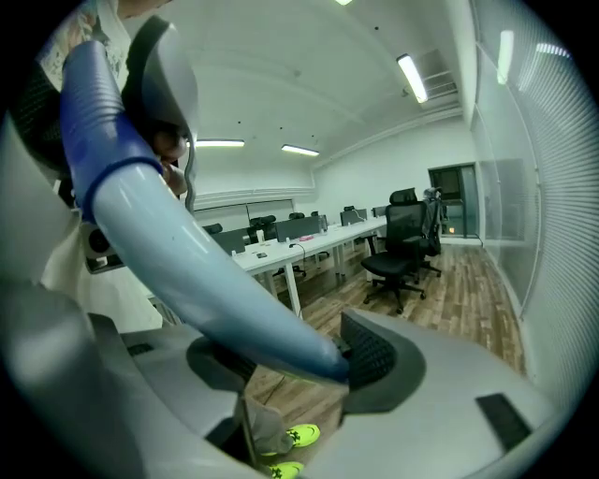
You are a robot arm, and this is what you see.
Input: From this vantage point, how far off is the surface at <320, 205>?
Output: The depth is 5.54 metres.
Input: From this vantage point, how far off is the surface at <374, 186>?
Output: It's about 3.74 metres away.
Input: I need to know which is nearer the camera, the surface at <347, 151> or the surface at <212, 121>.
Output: The surface at <212, 121>, it seems.
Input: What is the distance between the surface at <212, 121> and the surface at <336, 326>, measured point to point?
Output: It comes to 4.38 metres.
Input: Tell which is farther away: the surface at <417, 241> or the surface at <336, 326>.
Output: The surface at <336, 326> is more distant.
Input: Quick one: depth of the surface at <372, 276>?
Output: 1.89 metres.
